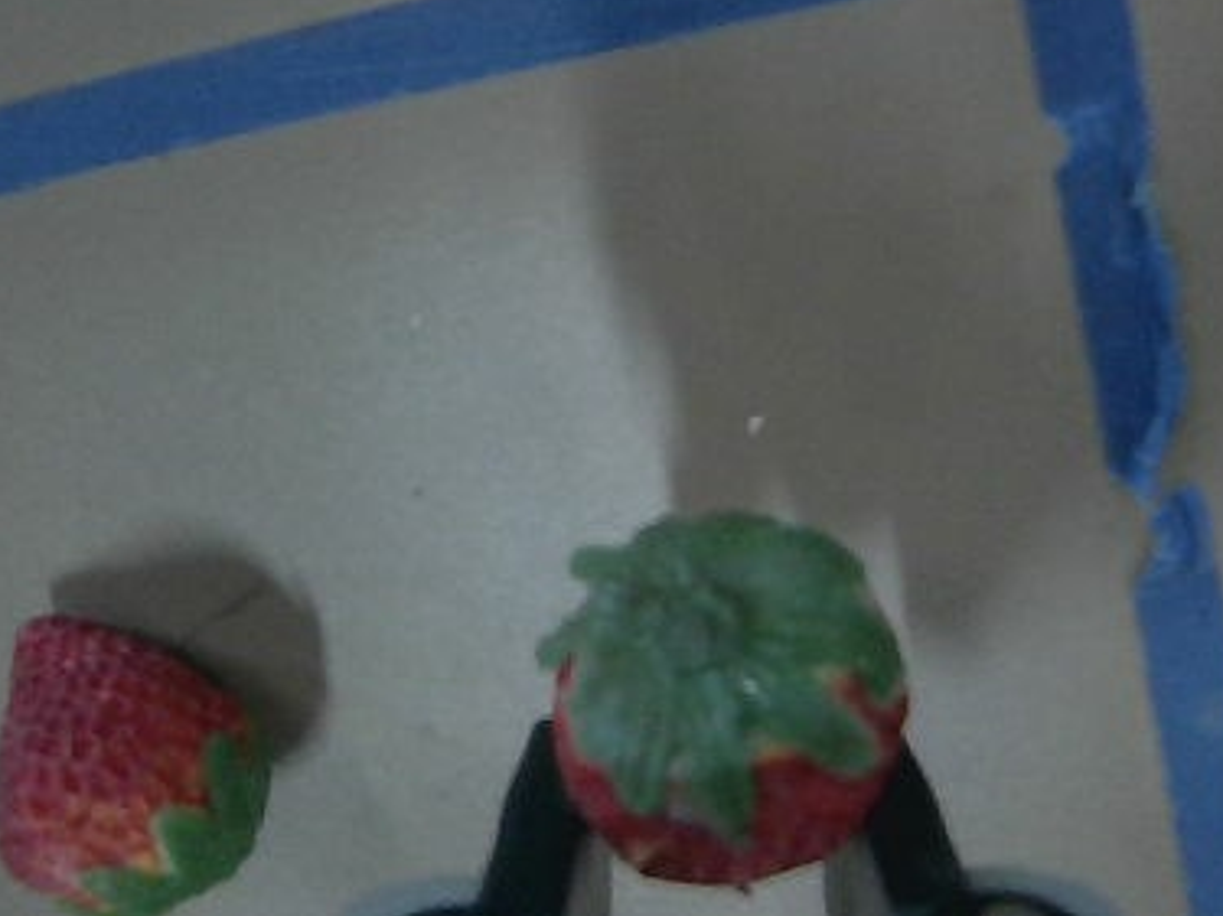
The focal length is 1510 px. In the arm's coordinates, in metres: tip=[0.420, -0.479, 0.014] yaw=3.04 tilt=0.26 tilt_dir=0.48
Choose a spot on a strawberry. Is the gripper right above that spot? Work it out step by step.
Strawberry: at (725, 705)
Where the gripper would land: (731, 716)
Gap right in the picture ≈ 0.005 m
Gap up in the picture ≈ 0.026 m
Picture right, in the arm's axes = (cos(yaw), sin(yaw)) = (cos(3.04), sin(3.04)) = (-0.995, 0.101)
Picture up, in the arm's axes = (-sin(yaw), cos(yaw)) = (-0.101, -0.995)
Move = gap right × picture right + gap up × picture up = 0.005 × (-0.995, 0.101) + 0.026 × (-0.101, -0.995) = (-0.008, -0.025) m
Target = tip + move = (0.420, -0.479) + (-0.008, -0.025) = (0.412, -0.504) m
Length of the move = √((-0.008)² + (-0.025)²) = 0.026 m
Lined up (within 0.02 m)? 0.026 ≥ 0.02, so no
